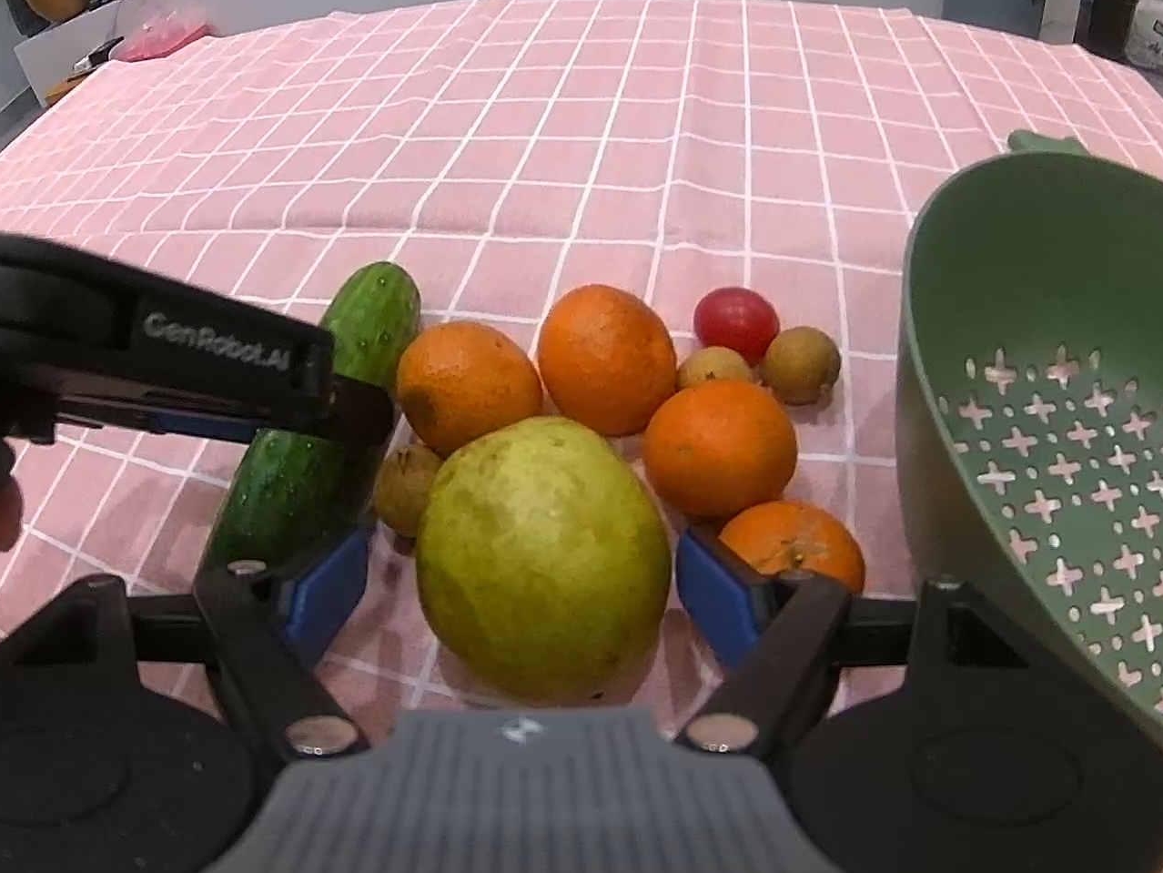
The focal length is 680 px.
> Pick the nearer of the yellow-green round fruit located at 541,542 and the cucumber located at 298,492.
the yellow-green round fruit
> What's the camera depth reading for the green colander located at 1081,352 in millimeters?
200 millimeters
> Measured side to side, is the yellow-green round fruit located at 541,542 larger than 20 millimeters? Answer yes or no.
yes
